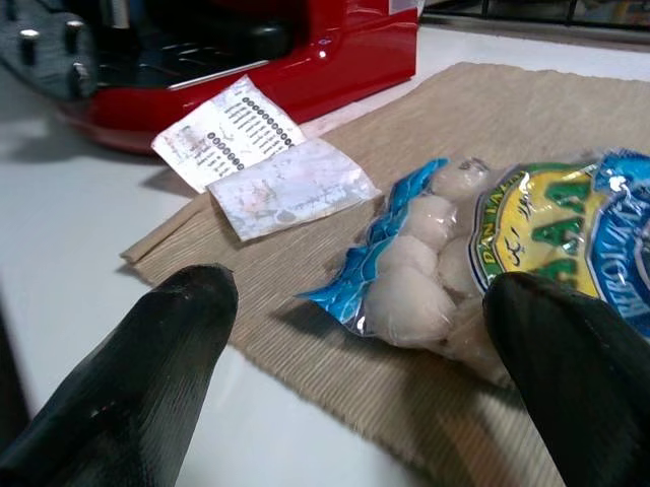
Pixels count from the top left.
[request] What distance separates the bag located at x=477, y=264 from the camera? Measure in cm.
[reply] 12.7 cm
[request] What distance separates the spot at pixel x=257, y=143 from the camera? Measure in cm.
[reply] 23.7 cm
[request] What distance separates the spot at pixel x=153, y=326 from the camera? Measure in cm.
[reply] 7.0 cm
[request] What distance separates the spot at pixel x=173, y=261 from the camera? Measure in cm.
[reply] 17.6 cm
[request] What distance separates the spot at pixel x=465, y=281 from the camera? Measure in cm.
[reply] 12.2 cm
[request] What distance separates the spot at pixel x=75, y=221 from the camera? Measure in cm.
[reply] 21.6 cm
